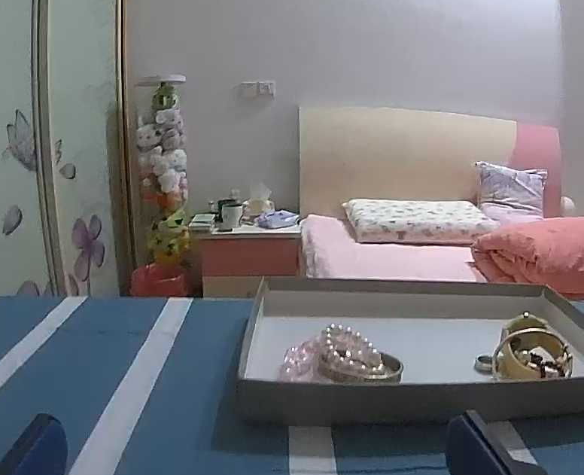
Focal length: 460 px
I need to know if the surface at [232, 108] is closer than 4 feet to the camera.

No.

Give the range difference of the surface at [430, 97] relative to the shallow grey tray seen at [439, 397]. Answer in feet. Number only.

6.5

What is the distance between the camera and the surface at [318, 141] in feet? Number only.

7.3

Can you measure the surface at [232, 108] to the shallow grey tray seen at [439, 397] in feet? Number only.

7.0

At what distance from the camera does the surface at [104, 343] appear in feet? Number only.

1.3

